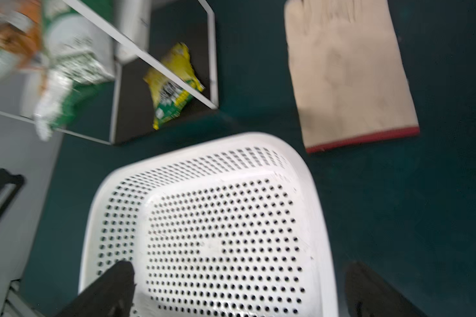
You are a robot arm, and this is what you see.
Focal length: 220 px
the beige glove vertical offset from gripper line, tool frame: Up by 5.3cm
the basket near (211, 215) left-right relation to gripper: Left
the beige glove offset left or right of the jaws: Right by 14.7cm
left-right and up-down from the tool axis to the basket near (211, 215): Left by 3.7cm, down by 15.0cm
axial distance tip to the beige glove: 24.8cm
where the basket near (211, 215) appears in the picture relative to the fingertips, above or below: Above
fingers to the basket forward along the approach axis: 20.2cm
